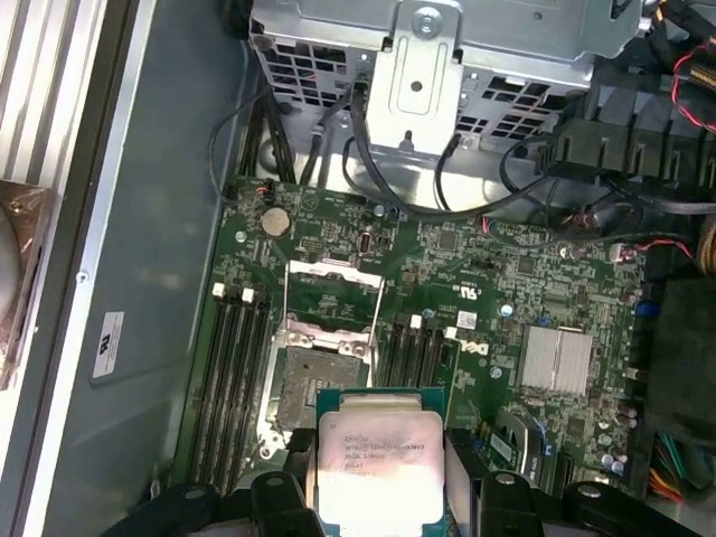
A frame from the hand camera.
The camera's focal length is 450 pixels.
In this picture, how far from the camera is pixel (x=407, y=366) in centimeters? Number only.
30.6

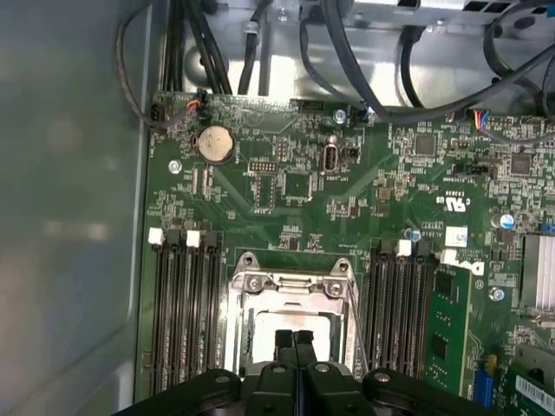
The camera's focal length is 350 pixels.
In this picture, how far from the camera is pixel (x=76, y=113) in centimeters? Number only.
13.3

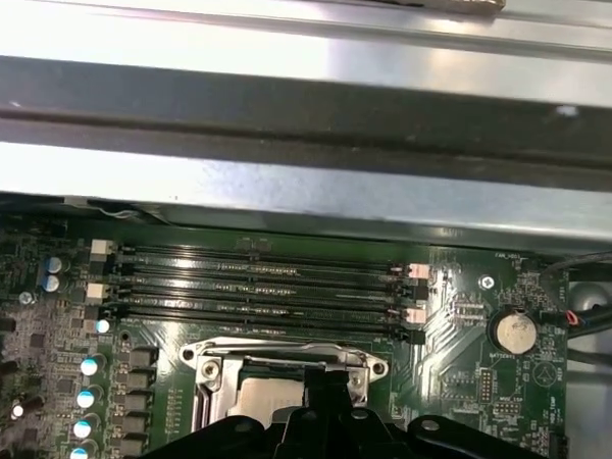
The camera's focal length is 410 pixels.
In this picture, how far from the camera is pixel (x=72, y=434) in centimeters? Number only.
19.1

